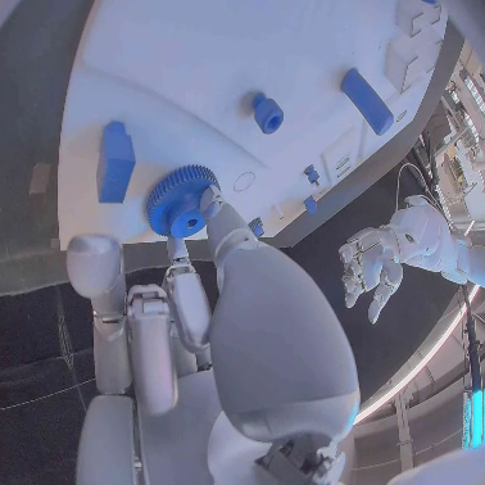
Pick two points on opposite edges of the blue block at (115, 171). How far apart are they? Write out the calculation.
Physical span ≈ 3.1 cm
Opposite edges: (112, 203), (121, 122)
Span in the image = √((121 − 112)² + (203 − 122)²) = 81 px
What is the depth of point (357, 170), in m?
0.277
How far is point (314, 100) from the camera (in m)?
0.091
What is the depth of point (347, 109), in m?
0.109
